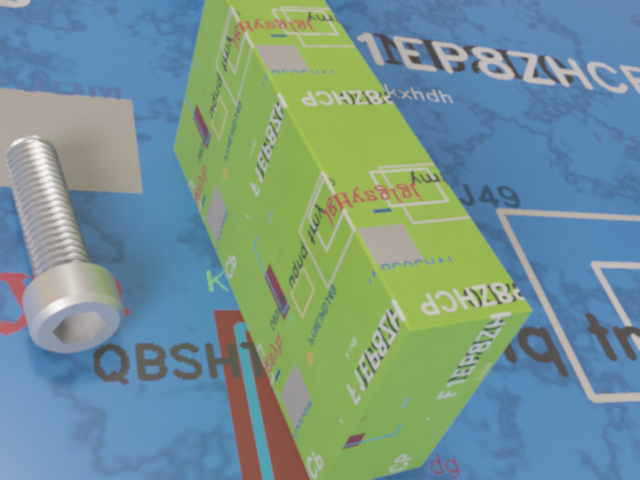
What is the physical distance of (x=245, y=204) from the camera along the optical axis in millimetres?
311

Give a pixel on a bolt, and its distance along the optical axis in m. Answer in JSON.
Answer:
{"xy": [59, 256], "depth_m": 0.289}

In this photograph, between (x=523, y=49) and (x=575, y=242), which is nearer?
(x=575, y=242)

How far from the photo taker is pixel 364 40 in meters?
0.49

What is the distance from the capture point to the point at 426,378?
9.71 inches

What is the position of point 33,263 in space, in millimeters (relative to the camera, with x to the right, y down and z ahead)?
(-100, 8, 295)

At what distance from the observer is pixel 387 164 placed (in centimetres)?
26.7

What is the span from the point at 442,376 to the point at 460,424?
0.08 metres

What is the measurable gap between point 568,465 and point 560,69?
297 mm

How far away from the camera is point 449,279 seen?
238mm

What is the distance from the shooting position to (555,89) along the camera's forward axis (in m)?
0.52

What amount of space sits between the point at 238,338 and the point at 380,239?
9.7 cm

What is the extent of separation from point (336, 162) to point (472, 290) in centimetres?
5.8

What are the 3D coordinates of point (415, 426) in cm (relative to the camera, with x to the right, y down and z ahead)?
(3.0, 5.9, 27.0)

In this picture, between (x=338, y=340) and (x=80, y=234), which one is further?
(x=80, y=234)

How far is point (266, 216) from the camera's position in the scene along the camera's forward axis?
0.970 feet

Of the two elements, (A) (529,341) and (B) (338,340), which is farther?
(A) (529,341)

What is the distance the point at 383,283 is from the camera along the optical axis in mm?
231
